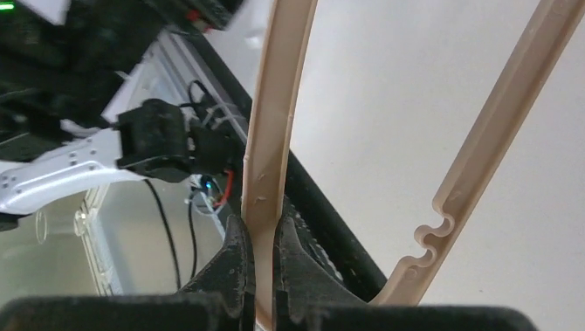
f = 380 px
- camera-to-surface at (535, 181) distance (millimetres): 283
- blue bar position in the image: no blue bar visible
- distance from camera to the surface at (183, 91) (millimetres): 614
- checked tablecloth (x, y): no checked tablecloth visible
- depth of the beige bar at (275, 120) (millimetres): 136
